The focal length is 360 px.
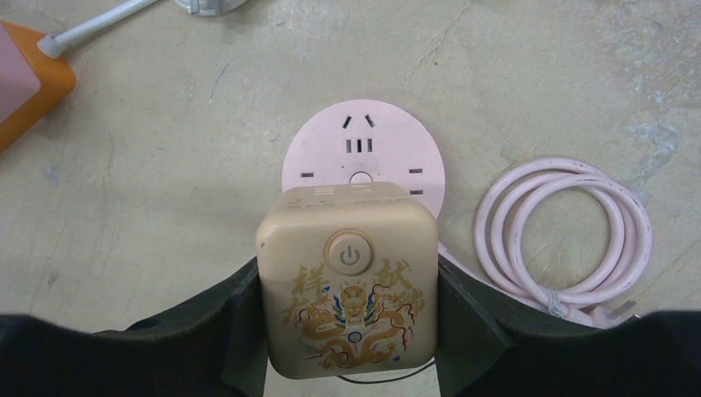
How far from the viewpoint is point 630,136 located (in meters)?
0.220

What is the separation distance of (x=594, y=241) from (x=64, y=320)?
1.344ft

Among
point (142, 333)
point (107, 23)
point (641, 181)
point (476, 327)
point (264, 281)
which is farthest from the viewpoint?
point (107, 23)

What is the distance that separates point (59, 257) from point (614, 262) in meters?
0.412

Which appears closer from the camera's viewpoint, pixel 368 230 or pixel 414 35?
pixel 368 230

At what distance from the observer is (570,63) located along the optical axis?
0.220m

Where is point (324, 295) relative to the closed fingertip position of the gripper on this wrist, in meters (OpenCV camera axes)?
(-0.008, 0.002, -0.038)

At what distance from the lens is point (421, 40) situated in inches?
9.11

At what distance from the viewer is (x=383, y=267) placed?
4.33 inches

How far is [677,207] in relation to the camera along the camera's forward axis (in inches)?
8.70

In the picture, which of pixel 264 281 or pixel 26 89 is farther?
pixel 26 89

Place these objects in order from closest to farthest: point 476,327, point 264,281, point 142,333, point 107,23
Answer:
point 142,333 < point 476,327 < point 264,281 < point 107,23

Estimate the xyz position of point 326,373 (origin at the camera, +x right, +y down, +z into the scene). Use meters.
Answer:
(-0.010, 0.055, 0.115)

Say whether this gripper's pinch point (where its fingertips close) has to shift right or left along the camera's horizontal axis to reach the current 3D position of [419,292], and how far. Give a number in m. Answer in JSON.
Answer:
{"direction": "right", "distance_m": 0.021}

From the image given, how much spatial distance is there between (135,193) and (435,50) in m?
0.242

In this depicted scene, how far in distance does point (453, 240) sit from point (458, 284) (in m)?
0.139

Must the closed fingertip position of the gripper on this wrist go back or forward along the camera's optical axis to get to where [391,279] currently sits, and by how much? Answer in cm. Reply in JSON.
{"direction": "back", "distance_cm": 3.7}

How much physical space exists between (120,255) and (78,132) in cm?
10.0

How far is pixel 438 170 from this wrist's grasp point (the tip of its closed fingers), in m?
0.092

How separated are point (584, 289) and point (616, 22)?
0.545 feet

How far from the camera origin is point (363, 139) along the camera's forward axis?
0.706 ft

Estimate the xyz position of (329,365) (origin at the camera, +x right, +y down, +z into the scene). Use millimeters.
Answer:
(-9, 52, 114)

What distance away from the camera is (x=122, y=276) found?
28.3 centimetres

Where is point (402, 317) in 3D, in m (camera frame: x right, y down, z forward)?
(0.014, 0.036, 0.113)

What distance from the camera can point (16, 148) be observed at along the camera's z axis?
0.929ft

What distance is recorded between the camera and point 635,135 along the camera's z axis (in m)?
0.220

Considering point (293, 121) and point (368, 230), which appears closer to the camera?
point (368, 230)
